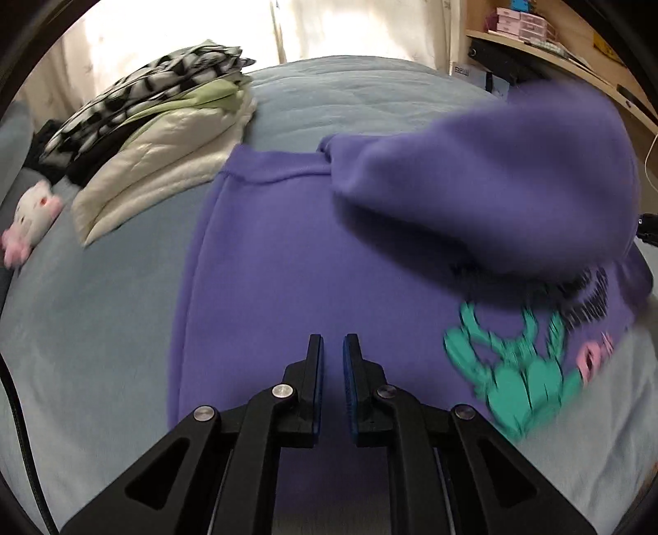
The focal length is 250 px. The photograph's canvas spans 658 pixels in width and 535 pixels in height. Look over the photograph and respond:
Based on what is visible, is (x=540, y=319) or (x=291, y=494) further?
(x=540, y=319)

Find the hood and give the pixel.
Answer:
(493,185)

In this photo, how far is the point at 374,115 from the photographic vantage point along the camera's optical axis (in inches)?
12.99

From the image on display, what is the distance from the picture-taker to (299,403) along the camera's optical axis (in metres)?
0.073

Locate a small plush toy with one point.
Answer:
[29,217]

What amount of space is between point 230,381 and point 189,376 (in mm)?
29

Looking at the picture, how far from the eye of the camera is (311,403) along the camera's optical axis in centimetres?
7.3

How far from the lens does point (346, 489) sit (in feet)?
0.284

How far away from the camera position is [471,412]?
6.2 centimetres

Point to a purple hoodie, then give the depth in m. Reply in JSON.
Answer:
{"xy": [267, 268], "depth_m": 0.165}

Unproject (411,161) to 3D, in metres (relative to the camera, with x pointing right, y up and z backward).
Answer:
(0.047, 0.066, -0.126)

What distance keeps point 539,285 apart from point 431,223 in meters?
0.094

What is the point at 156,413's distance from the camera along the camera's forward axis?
4.70 inches

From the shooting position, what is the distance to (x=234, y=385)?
0.124 metres

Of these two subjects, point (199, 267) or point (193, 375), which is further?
point (199, 267)

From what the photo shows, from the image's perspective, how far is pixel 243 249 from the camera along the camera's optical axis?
17.4cm

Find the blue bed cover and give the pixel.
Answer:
[82,329]

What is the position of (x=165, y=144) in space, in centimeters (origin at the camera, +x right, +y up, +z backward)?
(-17.9, 14.9, -20.8)

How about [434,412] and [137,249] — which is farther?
[137,249]

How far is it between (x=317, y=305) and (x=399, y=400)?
8.0cm

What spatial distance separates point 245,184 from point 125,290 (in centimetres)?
14.8
